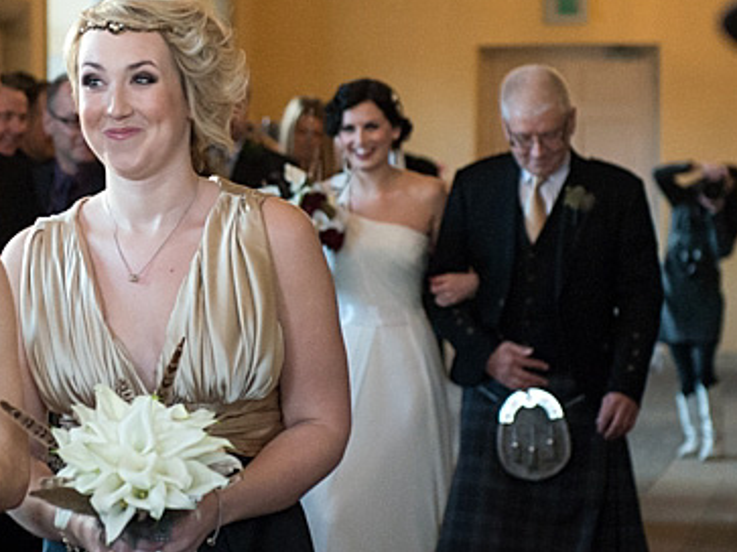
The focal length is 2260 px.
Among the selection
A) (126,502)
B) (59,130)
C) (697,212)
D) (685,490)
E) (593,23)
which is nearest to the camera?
(126,502)

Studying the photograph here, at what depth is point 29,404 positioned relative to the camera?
398cm

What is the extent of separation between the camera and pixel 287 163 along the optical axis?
8.65 m

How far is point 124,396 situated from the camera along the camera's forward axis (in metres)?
3.95

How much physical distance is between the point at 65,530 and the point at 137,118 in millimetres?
741

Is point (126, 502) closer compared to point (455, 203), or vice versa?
point (126, 502)

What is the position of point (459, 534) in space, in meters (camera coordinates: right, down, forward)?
(0.26, 0.75, 6.63)

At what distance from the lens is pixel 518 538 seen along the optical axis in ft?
21.5

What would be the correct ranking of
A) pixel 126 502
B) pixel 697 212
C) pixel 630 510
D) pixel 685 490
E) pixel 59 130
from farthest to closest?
1. pixel 697 212
2. pixel 685 490
3. pixel 59 130
4. pixel 630 510
5. pixel 126 502

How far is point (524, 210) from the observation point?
684 centimetres

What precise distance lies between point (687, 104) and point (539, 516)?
13750 millimetres

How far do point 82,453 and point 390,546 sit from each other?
3436 mm

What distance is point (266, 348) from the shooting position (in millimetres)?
3957

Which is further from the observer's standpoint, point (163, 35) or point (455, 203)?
point (455, 203)

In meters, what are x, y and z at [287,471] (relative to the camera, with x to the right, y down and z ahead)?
(-0.14, 0.33, 3.89)

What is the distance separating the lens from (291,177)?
703 centimetres

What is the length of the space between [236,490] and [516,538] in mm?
2858

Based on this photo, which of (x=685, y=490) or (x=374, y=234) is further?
(x=685, y=490)

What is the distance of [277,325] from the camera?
13.1ft

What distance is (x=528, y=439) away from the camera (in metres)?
6.61

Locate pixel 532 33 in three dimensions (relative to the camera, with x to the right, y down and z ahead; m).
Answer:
(1.44, -2.13, 19.97)

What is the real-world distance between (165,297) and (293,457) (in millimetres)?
371

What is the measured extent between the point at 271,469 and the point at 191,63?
74 cm
